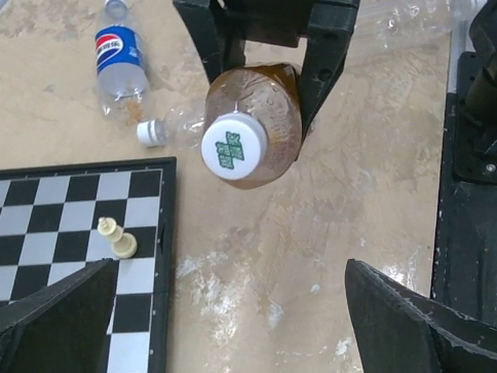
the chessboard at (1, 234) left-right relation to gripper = Left
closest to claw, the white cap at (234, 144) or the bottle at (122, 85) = The white cap
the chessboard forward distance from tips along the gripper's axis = 17.9 cm
